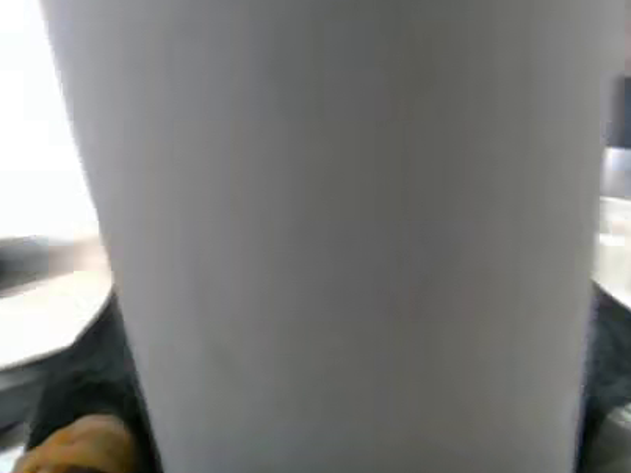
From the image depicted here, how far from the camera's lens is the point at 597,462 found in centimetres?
6.4

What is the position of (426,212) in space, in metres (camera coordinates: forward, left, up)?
(0.051, -0.009, 0.002)

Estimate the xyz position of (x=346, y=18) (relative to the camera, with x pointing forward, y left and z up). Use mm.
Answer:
(44, -2, 15)

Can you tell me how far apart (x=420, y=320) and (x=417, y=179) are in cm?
1.3

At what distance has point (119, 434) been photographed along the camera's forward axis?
2.40 inches

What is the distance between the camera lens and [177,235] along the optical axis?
0.180 feet

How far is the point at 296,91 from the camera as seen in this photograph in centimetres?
4.6

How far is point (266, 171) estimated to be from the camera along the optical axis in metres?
0.049

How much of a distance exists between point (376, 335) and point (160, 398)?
21 mm

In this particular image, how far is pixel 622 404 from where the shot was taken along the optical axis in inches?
2.56

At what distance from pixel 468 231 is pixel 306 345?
0.017 meters

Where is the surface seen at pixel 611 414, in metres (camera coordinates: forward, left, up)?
(0.065, -0.028, -0.017)

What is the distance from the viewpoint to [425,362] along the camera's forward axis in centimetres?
5.7

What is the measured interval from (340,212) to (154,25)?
2.0cm

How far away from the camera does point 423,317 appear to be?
0.181 ft

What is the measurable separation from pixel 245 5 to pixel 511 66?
0.020 metres

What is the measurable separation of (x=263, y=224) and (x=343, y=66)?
0.046 ft

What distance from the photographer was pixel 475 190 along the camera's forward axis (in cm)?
5.1
